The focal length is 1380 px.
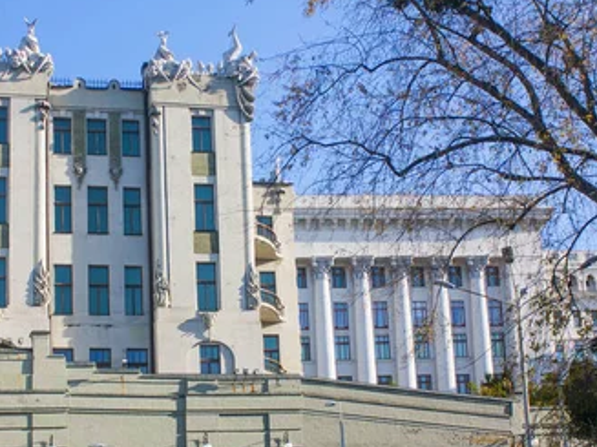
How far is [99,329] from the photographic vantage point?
52.6m

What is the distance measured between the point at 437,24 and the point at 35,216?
37400 mm

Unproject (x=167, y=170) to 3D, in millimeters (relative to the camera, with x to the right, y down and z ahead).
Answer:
(-5170, -2084, 53982)

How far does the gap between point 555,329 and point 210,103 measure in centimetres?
3938

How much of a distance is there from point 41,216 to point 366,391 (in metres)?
14.3

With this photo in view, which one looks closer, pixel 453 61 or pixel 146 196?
pixel 453 61

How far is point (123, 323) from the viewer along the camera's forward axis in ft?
174

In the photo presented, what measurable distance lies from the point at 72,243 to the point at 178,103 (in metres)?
7.11

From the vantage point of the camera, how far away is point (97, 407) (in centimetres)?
4515

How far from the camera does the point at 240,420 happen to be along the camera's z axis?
4655 centimetres

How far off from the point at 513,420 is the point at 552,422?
30.5m

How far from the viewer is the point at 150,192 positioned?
54.3 meters

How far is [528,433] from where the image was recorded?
27838 mm

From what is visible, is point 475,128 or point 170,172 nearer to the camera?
point 475,128

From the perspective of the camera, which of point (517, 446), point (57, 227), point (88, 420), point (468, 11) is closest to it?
point (468, 11)

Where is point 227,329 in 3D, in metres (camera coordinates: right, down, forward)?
(-2.75, 4.09, 53.01)

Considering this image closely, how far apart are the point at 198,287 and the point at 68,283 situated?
198 inches

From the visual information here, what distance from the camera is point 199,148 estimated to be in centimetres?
5478

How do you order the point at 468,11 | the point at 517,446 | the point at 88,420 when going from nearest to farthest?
the point at 468,11
the point at 517,446
the point at 88,420

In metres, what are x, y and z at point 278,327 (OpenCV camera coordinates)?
(-0.85, 4.38, 57.93)

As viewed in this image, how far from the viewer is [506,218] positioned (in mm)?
17196

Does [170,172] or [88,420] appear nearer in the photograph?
[88,420]

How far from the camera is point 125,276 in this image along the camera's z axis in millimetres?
53445
